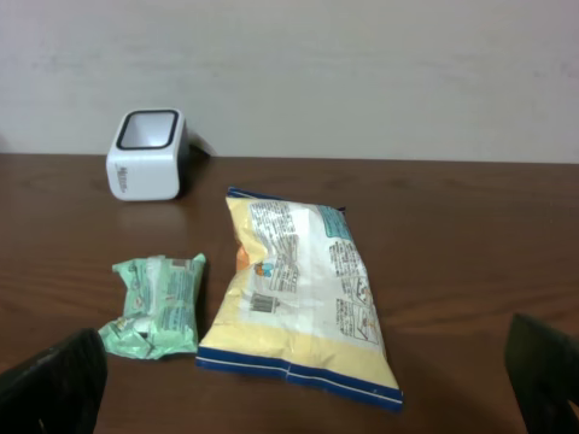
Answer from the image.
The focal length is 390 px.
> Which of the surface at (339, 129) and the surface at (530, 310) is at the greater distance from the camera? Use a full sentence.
Given the surface at (339, 129) and the surface at (530, 310), the farther one from the lens is the surface at (339, 129).
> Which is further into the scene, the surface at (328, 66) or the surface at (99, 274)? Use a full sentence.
Between the surface at (328, 66) and the surface at (99, 274), the more distant from the lens is the surface at (328, 66).
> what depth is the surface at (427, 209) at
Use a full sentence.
Relative to the camera, the surface at (427, 209) sits at a depth of 47 cm.
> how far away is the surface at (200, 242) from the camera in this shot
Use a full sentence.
The picture puts the surface at (200, 242) at a depth of 42 cm.
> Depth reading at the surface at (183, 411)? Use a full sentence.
The distance from the camera to the surface at (183, 411) comes out to 26 cm.
